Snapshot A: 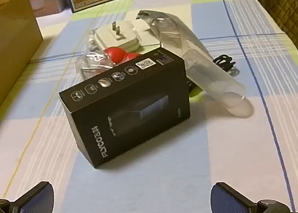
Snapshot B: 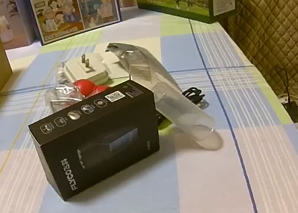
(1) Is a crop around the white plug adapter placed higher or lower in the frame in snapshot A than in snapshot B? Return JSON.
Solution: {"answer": "higher"}
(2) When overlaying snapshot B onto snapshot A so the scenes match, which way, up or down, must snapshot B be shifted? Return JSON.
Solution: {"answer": "up"}
